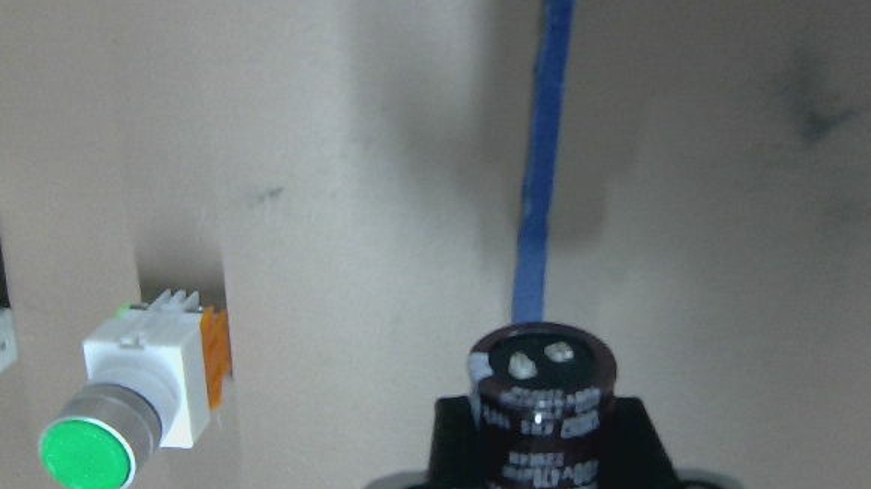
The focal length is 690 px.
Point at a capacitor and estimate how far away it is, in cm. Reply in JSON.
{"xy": [541, 375], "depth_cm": 13.2}
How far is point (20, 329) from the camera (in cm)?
24.7
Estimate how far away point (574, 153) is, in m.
0.213
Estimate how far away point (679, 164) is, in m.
0.212
